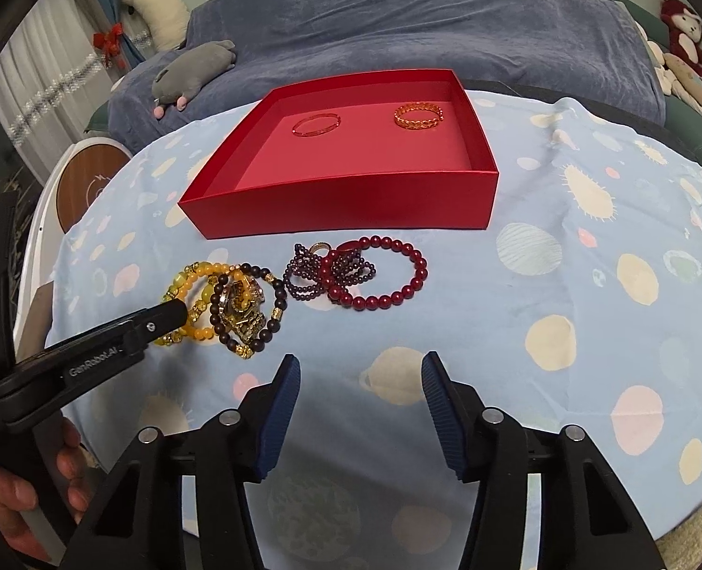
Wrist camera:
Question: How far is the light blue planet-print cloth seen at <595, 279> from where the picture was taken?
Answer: approximately 14.7 cm

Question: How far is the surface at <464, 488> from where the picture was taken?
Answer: approximately 10.9 cm

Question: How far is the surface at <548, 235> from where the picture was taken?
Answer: approximately 17.1 cm

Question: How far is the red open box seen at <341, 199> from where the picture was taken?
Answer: approximately 18.7 cm

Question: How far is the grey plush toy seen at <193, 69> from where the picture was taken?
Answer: approximately 80.7 cm

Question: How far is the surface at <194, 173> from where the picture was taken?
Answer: approximately 33.9 cm

